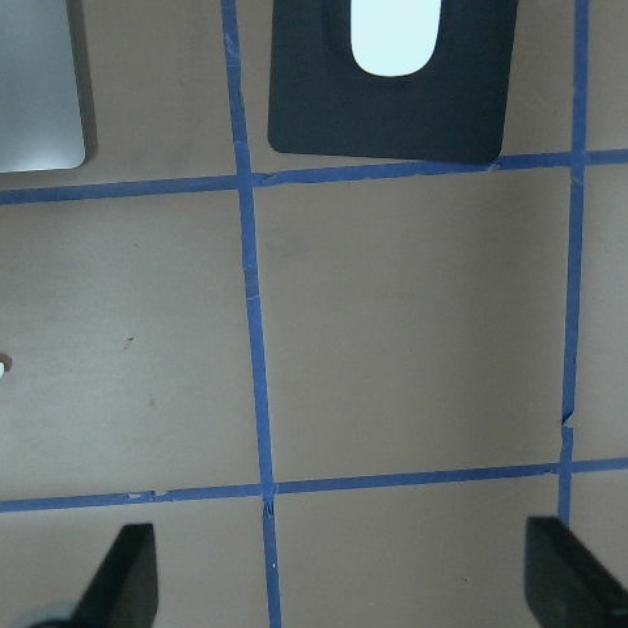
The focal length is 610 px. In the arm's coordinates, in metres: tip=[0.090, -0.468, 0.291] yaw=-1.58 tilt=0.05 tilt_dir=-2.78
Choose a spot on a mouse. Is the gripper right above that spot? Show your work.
Mouse: at (394, 34)
Where the gripper would land: (302, 329)
Gap right in the image: about 0.064 m
Gap up in the image: about 0.202 m
Image right, in the arm's axes = (cos(yaw), sin(yaw)) = (cos(-1.58), sin(-1.58)) = (-0.009, -1.000)
Image up, in the arm's axes = (-sin(yaw), cos(yaw)) = (1.000, -0.009)
Move = gap right * image right + gap up * image up = 0.064 * (-0.009, -1.000) + 0.202 * (1.000, -0.009) = (0.201, -0.066) m
Goal = tip + move = (0.090, -0.468) + (0.201, -0.066) = (0.291, -0.534) m
Distance to move = sqrt(0.201^2 + (-0.066)^2) = 0.212 m
Lined up (within 0.02 m)? 0.212 >= 0.02, so no
